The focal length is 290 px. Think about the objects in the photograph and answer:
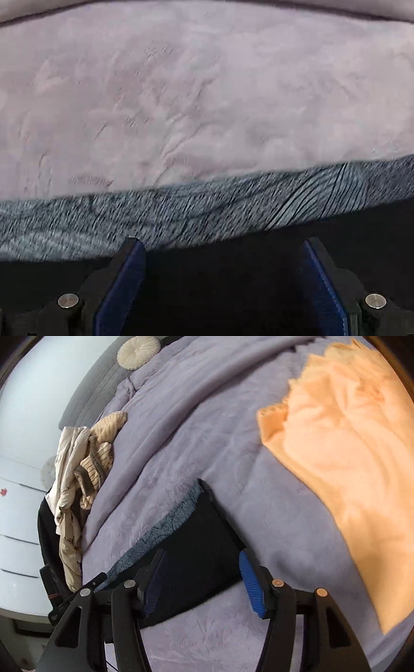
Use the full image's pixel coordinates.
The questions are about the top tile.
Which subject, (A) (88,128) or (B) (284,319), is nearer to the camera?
(B) (284,319)

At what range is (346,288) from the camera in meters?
0.081

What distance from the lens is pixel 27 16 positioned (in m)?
0.211

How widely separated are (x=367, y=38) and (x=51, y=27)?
285mm

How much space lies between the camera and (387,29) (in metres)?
0.234

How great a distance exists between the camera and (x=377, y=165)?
0.189 meters

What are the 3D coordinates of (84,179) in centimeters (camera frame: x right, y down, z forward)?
(-7.7, 0.7, 17.1)

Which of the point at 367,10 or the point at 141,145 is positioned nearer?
the point at 141,145

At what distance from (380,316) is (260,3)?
250 mm

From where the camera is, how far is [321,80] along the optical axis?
0.680 feet

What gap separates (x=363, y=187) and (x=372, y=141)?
0.144ft

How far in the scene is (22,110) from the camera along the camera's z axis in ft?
0.584

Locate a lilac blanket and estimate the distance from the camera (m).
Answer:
(172, 71), 0.193 m

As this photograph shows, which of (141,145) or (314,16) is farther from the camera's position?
(314,16)

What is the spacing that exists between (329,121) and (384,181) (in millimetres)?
62

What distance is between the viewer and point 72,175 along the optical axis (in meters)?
0.171

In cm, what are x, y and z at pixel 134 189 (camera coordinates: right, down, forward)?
(-4.3, 1.3, 17.1)

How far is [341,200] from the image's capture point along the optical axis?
17.8 centimetres
